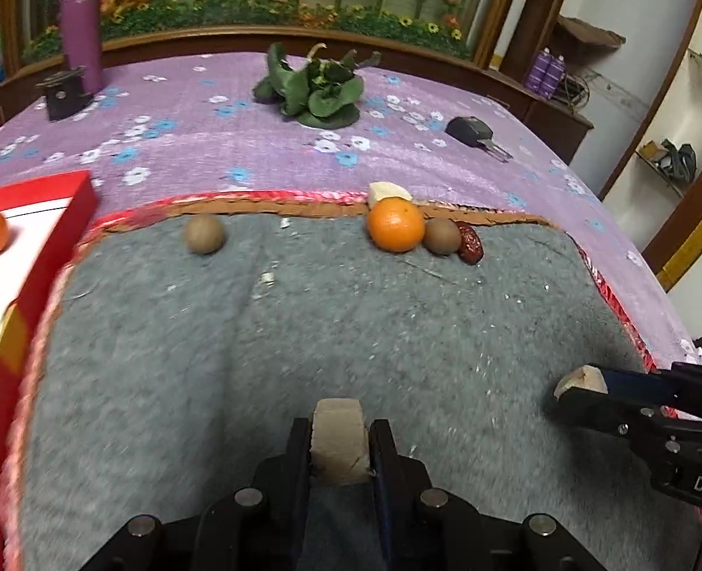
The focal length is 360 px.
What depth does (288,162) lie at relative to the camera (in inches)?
10.81

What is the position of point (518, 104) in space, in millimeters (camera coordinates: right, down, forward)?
(673, -759, 1216)

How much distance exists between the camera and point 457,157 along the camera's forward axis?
36.2 centimetres

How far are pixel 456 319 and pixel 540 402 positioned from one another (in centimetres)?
6.7

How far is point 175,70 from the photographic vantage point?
44.4 cm

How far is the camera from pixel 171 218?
0.190m

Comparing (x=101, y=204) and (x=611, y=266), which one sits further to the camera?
(x=611, y=266)

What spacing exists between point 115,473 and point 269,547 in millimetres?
84

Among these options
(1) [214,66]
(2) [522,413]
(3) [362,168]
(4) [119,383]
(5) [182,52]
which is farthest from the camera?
(5) [182,52]

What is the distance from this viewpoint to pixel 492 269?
0.758 feet

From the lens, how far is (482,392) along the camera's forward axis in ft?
0.536

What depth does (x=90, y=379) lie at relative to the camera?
0.122 meters

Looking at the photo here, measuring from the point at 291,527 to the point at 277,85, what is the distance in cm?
35.8

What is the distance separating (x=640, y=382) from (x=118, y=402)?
0.252 m

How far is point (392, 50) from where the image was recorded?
1093 millimetres

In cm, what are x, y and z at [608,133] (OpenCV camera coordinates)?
(115.3, -73.7, 121.0)

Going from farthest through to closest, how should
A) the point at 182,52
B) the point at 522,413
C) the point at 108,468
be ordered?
1. the point at 182,52
2. the point at 522,413
3. the point at 108,468

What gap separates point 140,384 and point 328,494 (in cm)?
9.0

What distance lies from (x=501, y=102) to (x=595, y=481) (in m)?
1.483

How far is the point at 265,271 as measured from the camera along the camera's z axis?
184 millimetres

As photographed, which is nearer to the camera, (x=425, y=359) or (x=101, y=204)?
(x=425, y=359)

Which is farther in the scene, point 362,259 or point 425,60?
point 425,60

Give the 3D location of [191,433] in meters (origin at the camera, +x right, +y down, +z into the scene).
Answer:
(-0.062, 0.056, 0.120)
